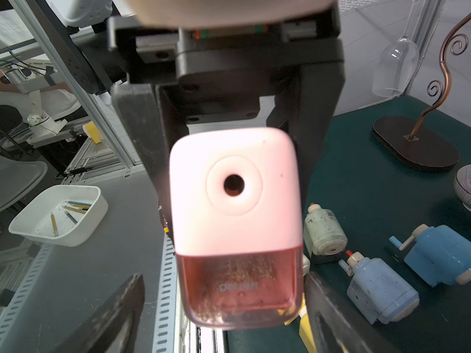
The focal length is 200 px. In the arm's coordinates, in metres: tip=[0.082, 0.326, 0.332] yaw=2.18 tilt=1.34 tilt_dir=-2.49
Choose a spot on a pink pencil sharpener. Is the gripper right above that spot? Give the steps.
Pink pencil sharpener: pixel (232, 189)
Spot straight below the gripper: (222, 285)
Gap right in the picture ≈ 0.012 m
Gap up in the picture ≈ 0.015 m
Picture right, in the arm's axes = (cos(yaw), sin(yaw)) = (cos(2.18), sin(2.18)) = (-0.572, 0.820)
Picture up, in the arm's axes = (-sin(yaw), cos(yaw)) = (-0.820, -0.572)
Move = gap right * picture right + gap up * picture up = 0.012 * (-0.572, 0.820) + 0.015 * (-0.820, -0.572) = (-0.019, 0.001) m
New position = tip + move = (0.082, 0.326) + (-0.019, 0.001) = (0.063, 0.327) m
Distance to move = sqrt((-0.019)^2 + 0.001^2) = 0.019 m
Lined up (within 0.02 m)? 0.019 < 0.02, so yes
